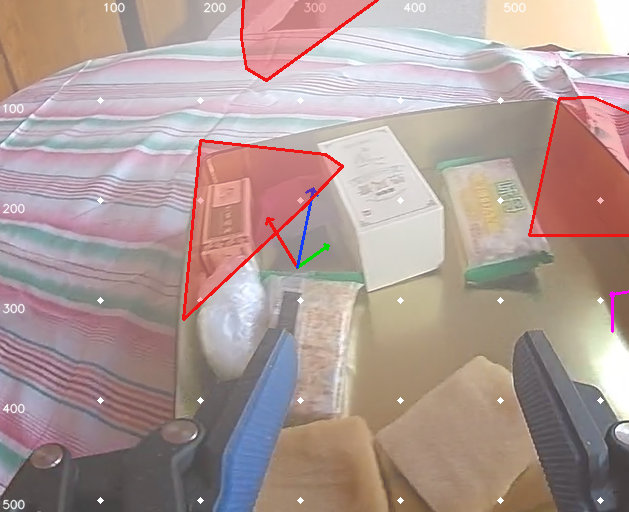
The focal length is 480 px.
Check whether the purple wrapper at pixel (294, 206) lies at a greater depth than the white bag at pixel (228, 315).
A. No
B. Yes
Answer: B.
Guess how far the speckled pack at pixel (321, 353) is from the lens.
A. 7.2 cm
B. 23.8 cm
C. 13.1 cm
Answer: B.
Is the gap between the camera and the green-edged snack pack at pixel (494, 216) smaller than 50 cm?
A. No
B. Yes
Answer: B.
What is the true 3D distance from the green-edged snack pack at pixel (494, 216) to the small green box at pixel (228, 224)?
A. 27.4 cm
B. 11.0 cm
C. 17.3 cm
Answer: C.
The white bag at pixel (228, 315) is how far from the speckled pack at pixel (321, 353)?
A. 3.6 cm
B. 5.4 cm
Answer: B.
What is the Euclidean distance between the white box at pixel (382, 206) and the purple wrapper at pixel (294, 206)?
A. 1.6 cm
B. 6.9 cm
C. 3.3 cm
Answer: B.
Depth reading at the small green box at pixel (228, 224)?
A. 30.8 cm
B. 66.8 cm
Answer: A.
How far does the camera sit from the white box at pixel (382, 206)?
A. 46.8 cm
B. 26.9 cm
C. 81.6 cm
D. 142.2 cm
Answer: B.
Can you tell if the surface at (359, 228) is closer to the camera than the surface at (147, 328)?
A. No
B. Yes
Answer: B.
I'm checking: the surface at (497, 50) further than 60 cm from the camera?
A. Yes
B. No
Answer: B.
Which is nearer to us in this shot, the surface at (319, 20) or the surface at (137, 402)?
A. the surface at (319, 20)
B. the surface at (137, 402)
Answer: B.
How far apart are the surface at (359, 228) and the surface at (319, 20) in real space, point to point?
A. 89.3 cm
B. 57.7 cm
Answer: A.
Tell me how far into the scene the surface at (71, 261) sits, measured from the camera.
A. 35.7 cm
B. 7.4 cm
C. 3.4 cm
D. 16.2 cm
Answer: A.
